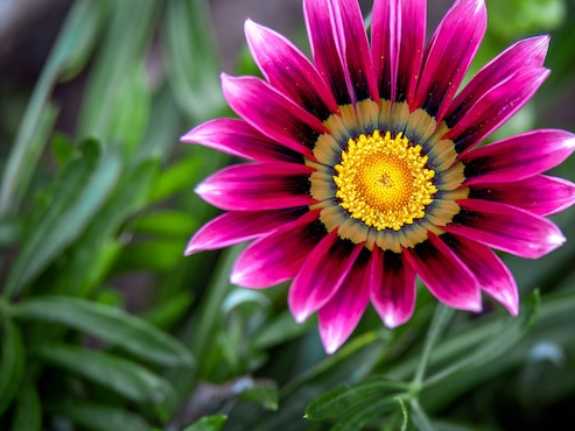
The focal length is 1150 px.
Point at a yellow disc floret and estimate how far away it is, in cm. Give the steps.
Location: (384, 181)
Edges: (344, 150), (423, 212)
Size in the image = sqrt((423 - 344)^2 + (212 - 150)^2) = 100 px
Actual size: about 2.0 cm
Depth = focal length * actual size / size in the image = 1150 * 2.0 / 100 = 23.0 cm
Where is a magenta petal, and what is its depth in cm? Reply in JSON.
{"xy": [385, 33], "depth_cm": 21.2}
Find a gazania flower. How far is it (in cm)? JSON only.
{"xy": [381, 161], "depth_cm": 22.8}
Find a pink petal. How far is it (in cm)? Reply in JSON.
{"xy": [450, 54], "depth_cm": 21.4}
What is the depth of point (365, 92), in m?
0.223
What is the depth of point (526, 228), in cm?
20.7
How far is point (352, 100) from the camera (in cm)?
22.3
